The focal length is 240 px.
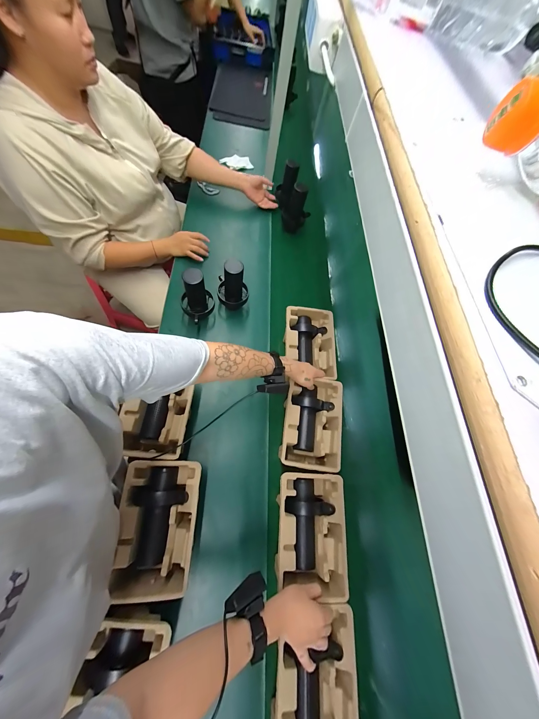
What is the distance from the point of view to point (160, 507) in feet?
1.606

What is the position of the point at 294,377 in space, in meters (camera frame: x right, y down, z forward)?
(0.058, 0.043, 0.560)

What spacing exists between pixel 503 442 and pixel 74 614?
1.259ft

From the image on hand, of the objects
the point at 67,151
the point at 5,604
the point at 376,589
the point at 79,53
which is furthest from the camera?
the point at 376,589

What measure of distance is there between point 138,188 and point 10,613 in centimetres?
95.2

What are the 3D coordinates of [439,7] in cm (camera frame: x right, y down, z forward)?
(18.7, -38.7, 26.1)

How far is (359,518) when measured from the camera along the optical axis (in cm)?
113.9

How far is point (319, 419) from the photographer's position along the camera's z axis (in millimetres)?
627

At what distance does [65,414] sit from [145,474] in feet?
1.168

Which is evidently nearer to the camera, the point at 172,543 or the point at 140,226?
the point at 172,543

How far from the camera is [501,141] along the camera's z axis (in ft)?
0.471

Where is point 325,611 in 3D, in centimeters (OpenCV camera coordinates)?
(10.4, 46.9, 44.1)

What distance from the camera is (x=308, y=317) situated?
2.458 feet

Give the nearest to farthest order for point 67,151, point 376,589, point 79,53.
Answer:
1. point 79,53
2. point 67,151
3. point 376,589

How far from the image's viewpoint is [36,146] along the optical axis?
1.796 ft

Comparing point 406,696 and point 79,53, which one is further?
point 406,696

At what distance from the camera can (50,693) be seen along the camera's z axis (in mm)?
194

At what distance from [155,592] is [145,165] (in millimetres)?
1101

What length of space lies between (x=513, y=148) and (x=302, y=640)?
676 millimetres

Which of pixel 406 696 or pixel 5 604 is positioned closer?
pixel 5 604

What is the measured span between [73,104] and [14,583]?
922 mm

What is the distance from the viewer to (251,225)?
99.2cm

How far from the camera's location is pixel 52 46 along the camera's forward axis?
0.490 meters
